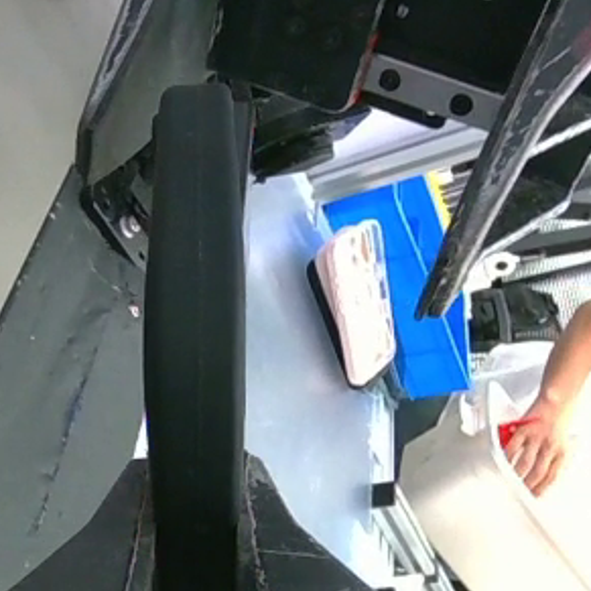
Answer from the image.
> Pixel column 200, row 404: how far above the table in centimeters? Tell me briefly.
It's 19.7 cm up.
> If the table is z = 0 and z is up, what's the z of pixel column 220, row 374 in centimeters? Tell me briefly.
Its height is 20.1 cm.
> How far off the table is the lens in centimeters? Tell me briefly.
It's 24.0 cm up.
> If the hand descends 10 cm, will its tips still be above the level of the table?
Yes
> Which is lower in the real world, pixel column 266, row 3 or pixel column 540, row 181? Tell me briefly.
Pixel column 266, row 3 is lower.
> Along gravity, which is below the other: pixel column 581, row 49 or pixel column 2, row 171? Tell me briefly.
It's pixel column 2, row 171.
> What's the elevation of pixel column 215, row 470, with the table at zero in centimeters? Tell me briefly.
Its height is 19.6 cm.
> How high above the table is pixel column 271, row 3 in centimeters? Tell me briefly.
It's 18.6 cm up.
